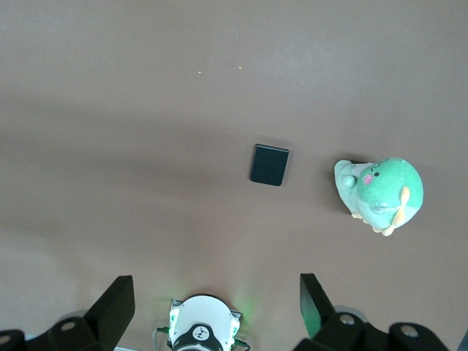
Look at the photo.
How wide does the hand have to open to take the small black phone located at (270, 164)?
3.0in.
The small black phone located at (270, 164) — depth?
24.7in.
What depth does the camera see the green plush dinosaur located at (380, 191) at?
18.2in.
